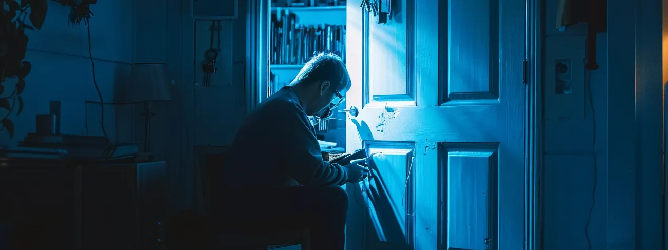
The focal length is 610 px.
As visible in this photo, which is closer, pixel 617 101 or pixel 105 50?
pixel 617 101

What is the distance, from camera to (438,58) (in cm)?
262

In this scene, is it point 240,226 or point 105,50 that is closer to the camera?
point 240,226

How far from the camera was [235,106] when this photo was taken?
334 centimetres

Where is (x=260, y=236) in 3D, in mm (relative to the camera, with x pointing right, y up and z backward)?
(-263, -401, -2189)

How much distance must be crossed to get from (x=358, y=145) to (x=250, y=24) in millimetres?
966

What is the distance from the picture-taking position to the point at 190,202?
336 cm

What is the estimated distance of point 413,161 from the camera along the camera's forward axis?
267 cm

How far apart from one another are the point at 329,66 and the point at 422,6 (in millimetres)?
554

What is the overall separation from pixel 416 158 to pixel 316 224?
650mm

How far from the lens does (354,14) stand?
9.49ft

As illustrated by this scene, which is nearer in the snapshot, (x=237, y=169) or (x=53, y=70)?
(x=237, y=169)

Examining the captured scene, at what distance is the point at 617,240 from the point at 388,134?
1037 mm

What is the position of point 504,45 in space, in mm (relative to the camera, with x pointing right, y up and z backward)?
(693, 324, -2456)

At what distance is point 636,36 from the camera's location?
2.25 m

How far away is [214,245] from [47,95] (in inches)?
43.3

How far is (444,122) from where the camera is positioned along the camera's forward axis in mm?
2592

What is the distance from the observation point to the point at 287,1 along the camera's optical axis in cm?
439

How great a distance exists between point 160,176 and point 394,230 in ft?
3.42

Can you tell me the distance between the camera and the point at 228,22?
131 inches

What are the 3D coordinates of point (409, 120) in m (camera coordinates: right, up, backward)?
(0.33, 0.02, -2.68)
